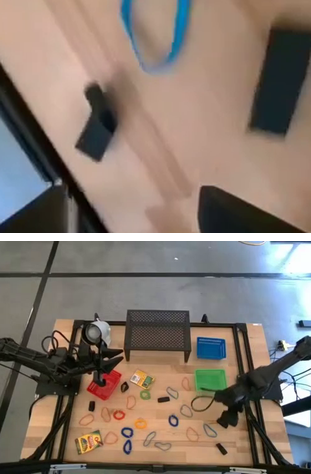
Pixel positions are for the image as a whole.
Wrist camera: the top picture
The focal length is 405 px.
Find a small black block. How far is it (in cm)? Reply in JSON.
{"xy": [280, 80], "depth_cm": 19.2}
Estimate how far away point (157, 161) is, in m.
0.260
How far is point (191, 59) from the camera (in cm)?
21.4
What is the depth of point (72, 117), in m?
0.281
